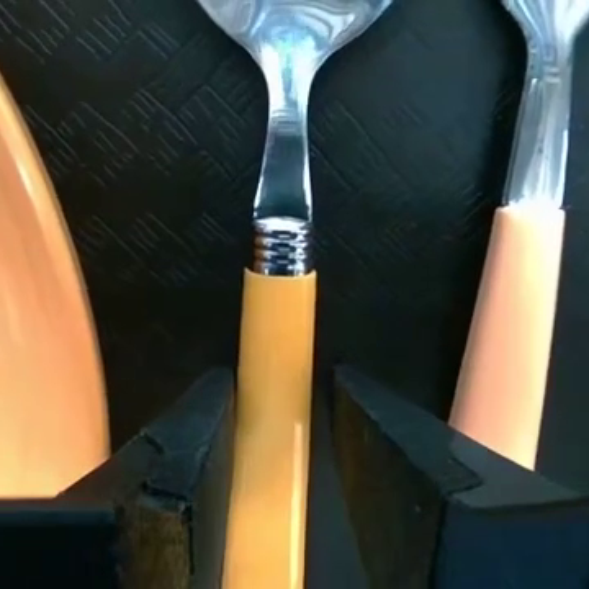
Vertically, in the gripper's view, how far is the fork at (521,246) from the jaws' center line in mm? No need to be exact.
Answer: 31 mm up
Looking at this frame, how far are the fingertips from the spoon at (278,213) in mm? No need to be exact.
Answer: approx. 35 mm
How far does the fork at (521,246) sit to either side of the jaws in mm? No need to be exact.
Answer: 40 mm right
